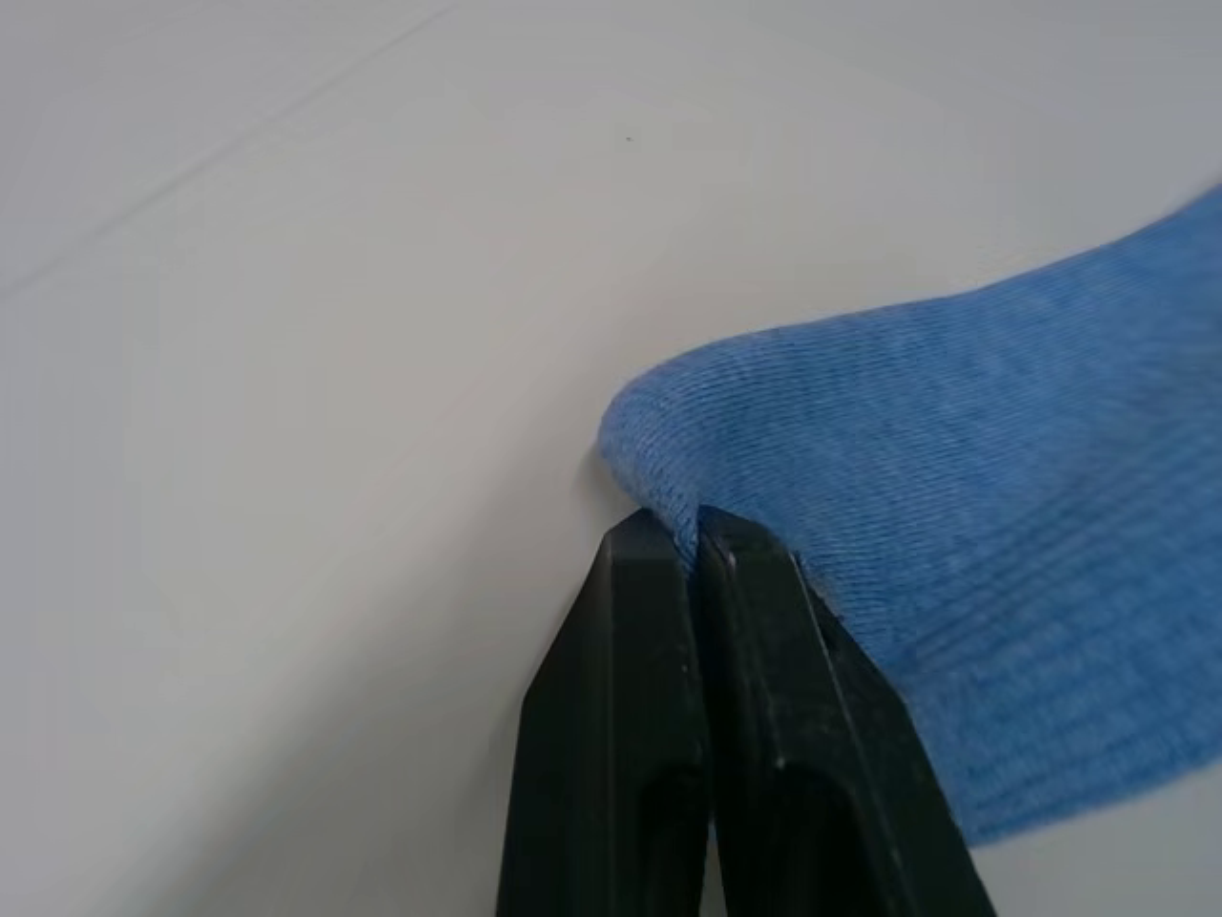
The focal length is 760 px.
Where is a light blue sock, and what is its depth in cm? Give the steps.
Position in the image: (986, 467)
Edges: (906, 304), (1063, 814)
Size in pixels = √((1063 - 906)² + (814 - 304)²) = 534 px
Actual size ≈ 7.1 cm
Distance = focal length × actual size / size in pixels = 760 × 7.1 / 534 = 10.1 cm
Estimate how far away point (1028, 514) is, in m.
0.099
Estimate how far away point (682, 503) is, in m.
0.087
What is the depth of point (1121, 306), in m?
0.121
